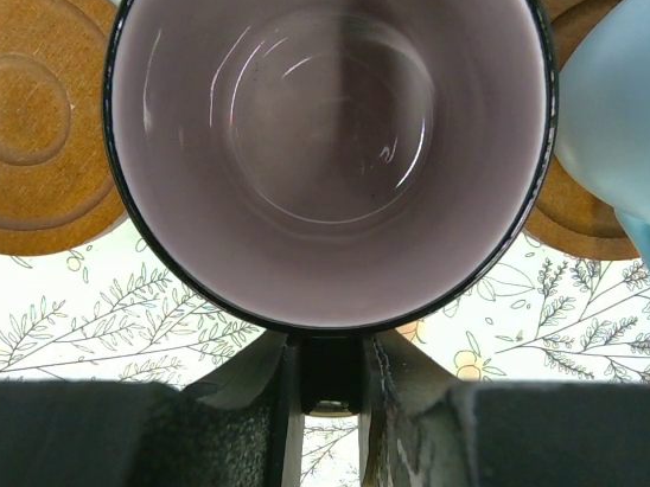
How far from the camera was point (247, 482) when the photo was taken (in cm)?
5.6

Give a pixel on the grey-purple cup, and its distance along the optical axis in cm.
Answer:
[331,135], 13.1 cm

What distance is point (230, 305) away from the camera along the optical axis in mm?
96

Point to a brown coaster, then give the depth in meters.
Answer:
[574, 212], 0.178 meters

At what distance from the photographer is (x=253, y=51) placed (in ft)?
0.394

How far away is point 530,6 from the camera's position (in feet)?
0.275

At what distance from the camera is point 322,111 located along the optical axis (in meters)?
0.130

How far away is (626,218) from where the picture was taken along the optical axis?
0.515ft

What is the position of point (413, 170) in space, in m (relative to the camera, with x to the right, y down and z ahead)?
(0.025, -0.021, 0.131)

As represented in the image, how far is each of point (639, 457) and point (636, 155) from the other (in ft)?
0.359

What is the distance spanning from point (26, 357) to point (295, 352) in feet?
0.536

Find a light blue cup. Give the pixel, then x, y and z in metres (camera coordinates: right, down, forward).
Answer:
[639,100], at (0.074, -0.034, 0.107)

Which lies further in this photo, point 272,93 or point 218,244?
point 272,93

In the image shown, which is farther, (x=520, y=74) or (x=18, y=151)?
(x=18, y=151)

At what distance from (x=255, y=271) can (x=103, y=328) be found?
12.4cm

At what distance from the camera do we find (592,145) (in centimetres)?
13.6

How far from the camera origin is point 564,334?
0.647ft

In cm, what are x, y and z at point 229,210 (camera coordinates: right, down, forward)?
(-2.4, -0.8, 11.8)

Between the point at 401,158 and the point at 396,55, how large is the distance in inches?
1.09

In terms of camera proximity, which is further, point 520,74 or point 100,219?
point 100,219
